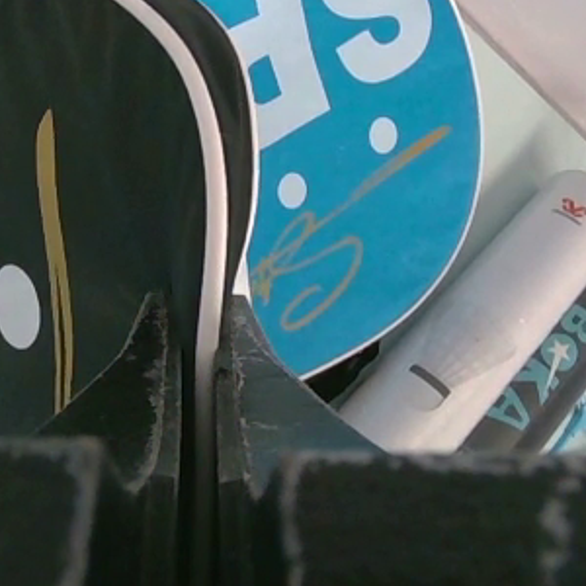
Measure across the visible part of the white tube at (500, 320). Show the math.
Real size ~ 6.2 cm
Opposite edges: (454, 282), (534, 348)
Size in pixels = sqrt((534 - 454)**2 + (348 - 282)**2) = 104 px
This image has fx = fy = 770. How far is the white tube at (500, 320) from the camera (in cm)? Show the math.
Distance = focal length * real size / size in pixels = 770 * 6.2 / 104 = 45.9 cm
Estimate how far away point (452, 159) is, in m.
0.467
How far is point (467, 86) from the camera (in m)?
0.468
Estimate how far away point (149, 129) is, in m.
0.141
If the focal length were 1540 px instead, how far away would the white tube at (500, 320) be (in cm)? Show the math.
Distance = focal length * real size / size in pixels = 1540 * 6.2 / 104 = 91.8 cm
